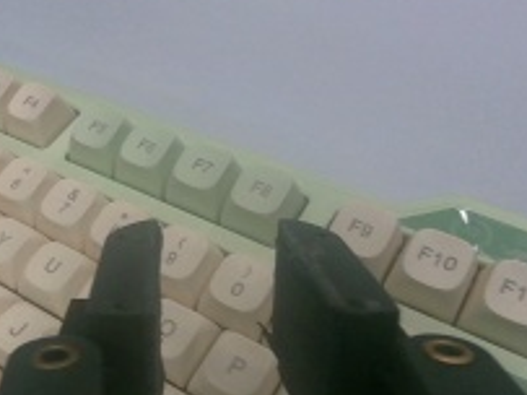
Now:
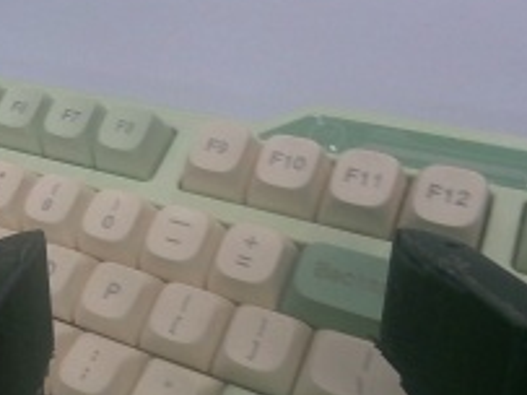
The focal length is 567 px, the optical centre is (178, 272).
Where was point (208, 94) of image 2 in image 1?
[321, 154]
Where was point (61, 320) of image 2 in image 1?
[176, 386]
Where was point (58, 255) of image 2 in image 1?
[177, 314]
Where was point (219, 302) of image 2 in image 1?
out of view
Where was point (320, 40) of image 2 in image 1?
[441, 116]
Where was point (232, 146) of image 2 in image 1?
[377, 231]
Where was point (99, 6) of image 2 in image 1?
[211, 41]
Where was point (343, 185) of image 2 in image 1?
[498, 297]
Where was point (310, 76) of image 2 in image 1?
[429, 153]
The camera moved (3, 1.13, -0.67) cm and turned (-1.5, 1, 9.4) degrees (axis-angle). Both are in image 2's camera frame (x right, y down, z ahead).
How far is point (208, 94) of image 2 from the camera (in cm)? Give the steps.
Match in image 1: (321, 154)
Lens distortion: small
Corrected for the turn = (321, 154) rotated by (1.5, -1, -9.4) degrees = (289, 118)
Parallax in x = 289 − 208 = 81 px
Pixels from centre = 289 − 178 = 111 px
Depth = (focal length × move right − pixels from centre × move ahead) ÷ parallax = (567 × 3 − 111 × (-0.67)) ÷ 81 = (1701 − (-74.37)) ÷ 81 = 1775.37 ÷ 81 = 21.9 cm
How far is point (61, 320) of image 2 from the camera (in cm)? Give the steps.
Match in image 1: (176, 386)
Lens distortion: small
Corrected for the turn = (176, 386) rotated by (1.5, -1, -9.4) degrees = (184, 370)
Parallax in x = 184 − 61 = 123 px
Pixels from centre = 184 − 178 = 6 px
Depth = (focal length × move right − pixels from centre × move ahead) ÷ parallax = (567 × 3 − 6 × (-0.67)) ÷ 123 = (1701 − (-4.02)) ÷ 123 = 1705.02 ÷ 123 = 13.9 cm
